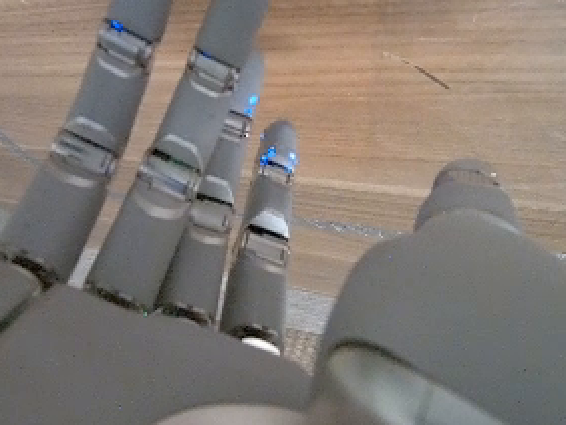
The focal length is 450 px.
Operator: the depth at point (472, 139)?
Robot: 25.4 centimeters
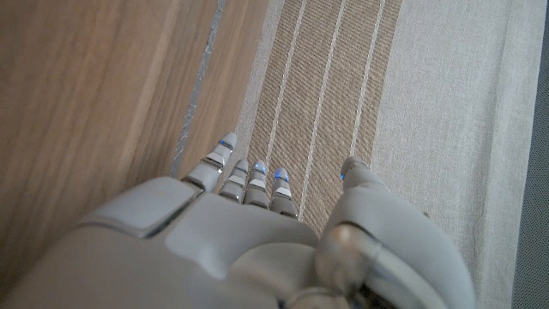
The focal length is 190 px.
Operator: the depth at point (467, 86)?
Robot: 52.6 centimeters
